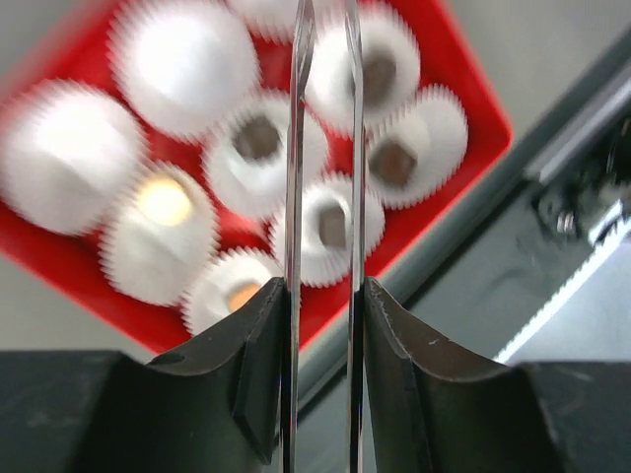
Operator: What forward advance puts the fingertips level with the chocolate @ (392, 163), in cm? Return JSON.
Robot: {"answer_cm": 13.3}
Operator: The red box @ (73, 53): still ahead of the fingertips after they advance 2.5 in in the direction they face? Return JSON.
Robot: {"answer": true}
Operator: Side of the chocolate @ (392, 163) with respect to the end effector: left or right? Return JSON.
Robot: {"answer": "right"}
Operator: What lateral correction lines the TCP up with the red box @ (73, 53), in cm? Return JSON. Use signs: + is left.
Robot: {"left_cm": 12.2}
